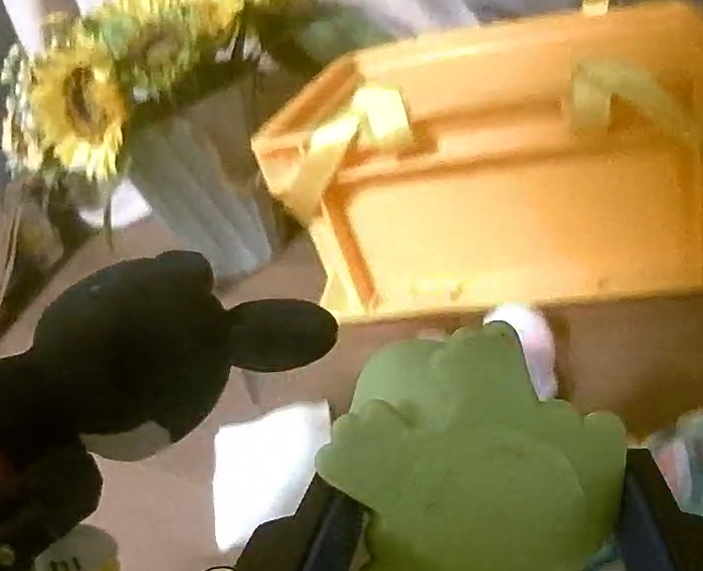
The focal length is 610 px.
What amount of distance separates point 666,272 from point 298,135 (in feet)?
0.763

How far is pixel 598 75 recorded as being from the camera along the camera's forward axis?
26.3cm

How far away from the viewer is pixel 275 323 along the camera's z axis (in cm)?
16.5

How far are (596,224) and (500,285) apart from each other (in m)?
0.075

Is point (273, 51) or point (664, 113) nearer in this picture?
point (664, 113)

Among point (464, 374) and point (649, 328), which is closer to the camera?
point (464, 374)

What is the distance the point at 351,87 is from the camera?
1.541ft

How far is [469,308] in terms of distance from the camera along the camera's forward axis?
1.251ft

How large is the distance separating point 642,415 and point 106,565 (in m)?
0.254

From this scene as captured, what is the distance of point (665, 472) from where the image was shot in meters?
0.211

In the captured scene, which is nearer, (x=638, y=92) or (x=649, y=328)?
(x=638, y=92)

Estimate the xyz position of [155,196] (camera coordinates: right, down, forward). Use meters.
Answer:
(-0.165, -0.073, 0.493)

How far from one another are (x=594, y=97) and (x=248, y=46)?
1.014 feet

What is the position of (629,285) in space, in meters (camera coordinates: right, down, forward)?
(0.165, 0.000, 0.340)

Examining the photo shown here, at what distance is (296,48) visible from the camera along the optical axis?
0.507 meters

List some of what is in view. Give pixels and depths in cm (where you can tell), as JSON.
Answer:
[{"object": "white cloth", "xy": [268, 464], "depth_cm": 33.8}, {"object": "purple scrunchie", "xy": [530, 339]}]

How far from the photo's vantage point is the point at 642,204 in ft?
1.032

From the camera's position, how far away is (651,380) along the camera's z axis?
0.969 ft
